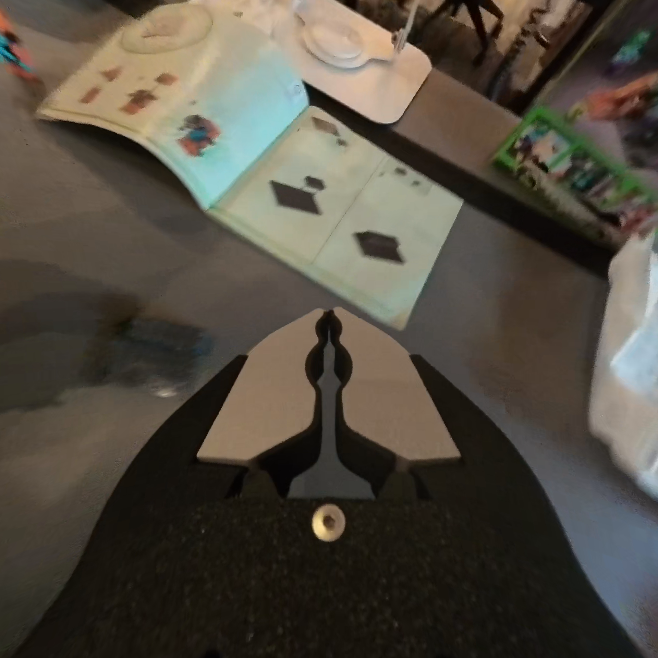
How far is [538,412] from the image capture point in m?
0.244

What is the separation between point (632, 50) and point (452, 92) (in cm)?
18.2

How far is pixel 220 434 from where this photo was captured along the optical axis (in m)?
0.069

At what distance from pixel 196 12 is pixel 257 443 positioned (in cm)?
39.3

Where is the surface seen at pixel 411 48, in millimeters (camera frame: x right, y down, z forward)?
(111, -377, 370)

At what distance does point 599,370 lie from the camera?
24.6 cm

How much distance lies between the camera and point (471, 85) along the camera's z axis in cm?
157.1

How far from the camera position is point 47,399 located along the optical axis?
7.09 inches

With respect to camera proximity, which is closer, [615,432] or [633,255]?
[615,432]

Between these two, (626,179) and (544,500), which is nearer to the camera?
(544,500)

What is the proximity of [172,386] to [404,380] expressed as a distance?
6.89 inches

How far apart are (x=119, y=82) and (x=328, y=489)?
1.185 feet

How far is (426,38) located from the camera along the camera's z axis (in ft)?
5.355

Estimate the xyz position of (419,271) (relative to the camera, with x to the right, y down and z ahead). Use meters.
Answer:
(0.086, -0.055, 0.263)

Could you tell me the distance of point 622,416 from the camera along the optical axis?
22.1cm

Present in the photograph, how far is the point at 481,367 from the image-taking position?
0.247 metres

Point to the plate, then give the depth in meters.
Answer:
(156,350), 0.197 meters

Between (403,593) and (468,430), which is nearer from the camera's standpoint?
(403,593)
